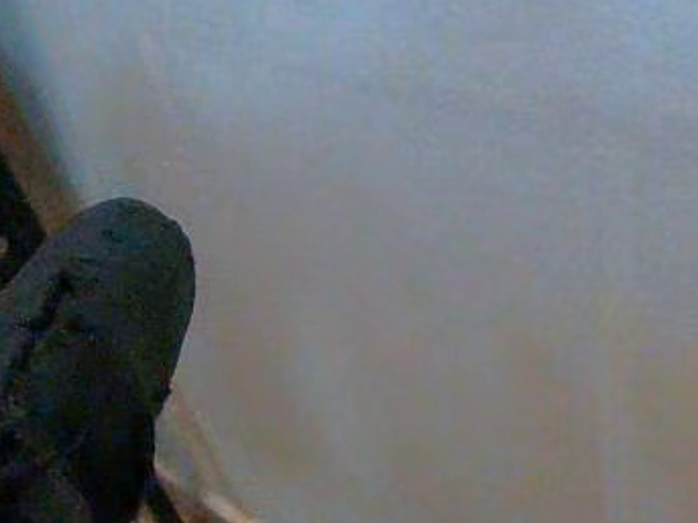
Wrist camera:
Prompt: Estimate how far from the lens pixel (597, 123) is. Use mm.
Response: Roughly 248 millimetres.

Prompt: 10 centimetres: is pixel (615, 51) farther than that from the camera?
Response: Yes

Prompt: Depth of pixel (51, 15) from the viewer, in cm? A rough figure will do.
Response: About 42 centimetres from the camera.

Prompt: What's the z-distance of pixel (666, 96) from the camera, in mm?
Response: The depth is 225 millimetres.

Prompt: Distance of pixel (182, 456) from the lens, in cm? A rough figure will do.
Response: About 88 centimetres.

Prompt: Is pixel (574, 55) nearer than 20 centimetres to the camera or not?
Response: No

